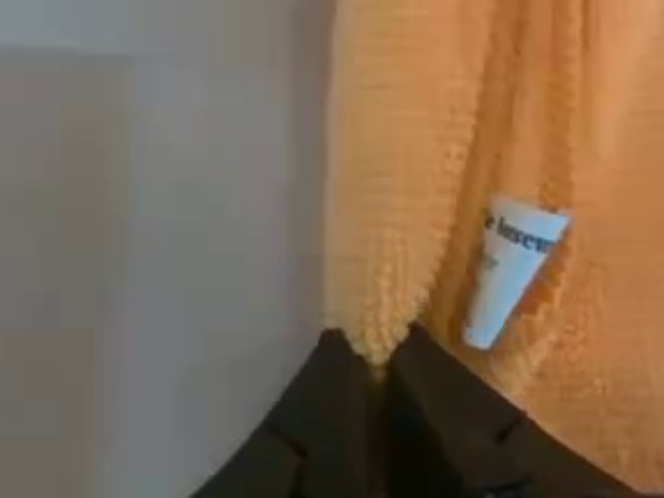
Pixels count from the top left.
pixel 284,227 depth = 11.0 cm
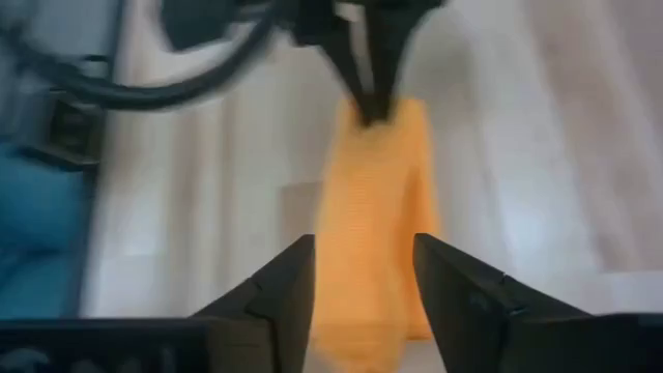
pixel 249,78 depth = 26.3 cm
